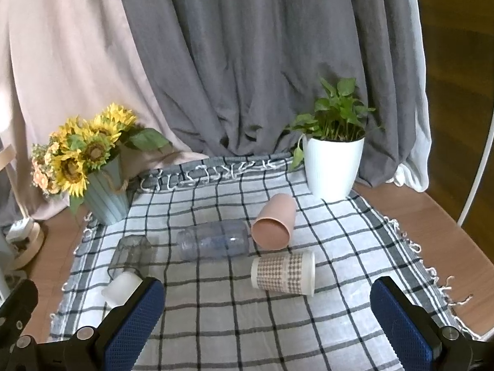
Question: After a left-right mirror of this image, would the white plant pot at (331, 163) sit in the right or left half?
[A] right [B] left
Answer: B

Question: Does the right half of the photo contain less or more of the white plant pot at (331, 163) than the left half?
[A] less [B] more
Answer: B

